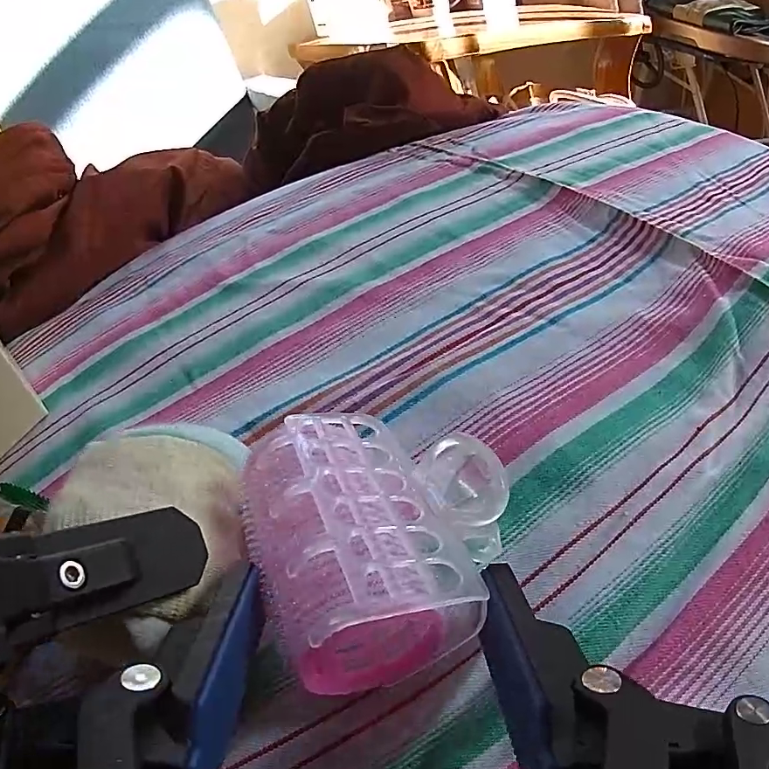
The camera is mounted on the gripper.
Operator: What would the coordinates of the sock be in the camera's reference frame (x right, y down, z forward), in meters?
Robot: [-0.057, 0.013, 0.129]
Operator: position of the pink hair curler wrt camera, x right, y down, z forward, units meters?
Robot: [-0.001, 0.024, 0.097]
